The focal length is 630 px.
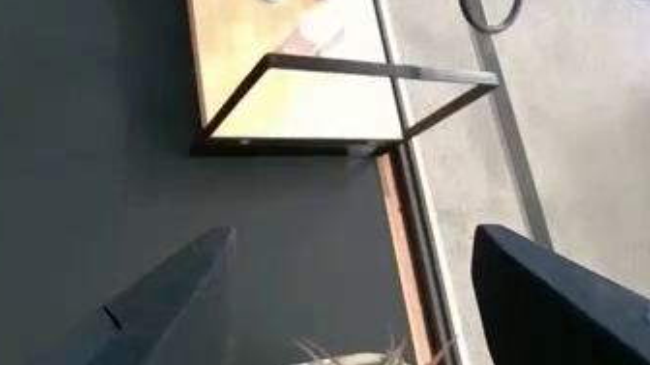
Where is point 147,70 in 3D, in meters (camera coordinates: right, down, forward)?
(-0.157, -0.100, 0.553)

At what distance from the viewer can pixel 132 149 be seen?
1.721ft

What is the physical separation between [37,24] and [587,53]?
7.192 ft

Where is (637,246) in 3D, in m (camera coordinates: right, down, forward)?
(1.023, 0.207, 2.101)

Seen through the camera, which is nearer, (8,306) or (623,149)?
(8,306)

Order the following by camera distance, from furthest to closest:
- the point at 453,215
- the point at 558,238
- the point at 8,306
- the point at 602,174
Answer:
the point at 602,174 → the point at 558,238 → the point at 453,215 → the point at 8,306

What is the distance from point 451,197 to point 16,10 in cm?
142.7

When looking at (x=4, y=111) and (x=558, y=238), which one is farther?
(x=558, y=238)

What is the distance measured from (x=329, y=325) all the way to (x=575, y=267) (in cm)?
48.7

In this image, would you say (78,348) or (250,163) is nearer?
(78,348)

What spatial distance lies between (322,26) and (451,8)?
155.4cm

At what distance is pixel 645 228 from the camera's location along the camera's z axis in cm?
214.6

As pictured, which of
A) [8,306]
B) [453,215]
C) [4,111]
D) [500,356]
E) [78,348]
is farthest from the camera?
[453,215]

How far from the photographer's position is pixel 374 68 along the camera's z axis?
1.435ft

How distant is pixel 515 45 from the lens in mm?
2140

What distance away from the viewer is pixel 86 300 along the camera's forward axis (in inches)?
18.55

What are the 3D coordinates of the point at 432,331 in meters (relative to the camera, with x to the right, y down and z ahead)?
(0.100, 0.139, 0.604)

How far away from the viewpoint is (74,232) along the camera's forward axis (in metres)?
0.482

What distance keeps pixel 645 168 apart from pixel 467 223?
884 millimetres

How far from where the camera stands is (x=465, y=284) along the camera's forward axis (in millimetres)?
1705

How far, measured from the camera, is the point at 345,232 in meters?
0.600

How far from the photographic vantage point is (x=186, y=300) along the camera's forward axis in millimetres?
78

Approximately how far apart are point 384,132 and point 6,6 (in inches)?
13.66
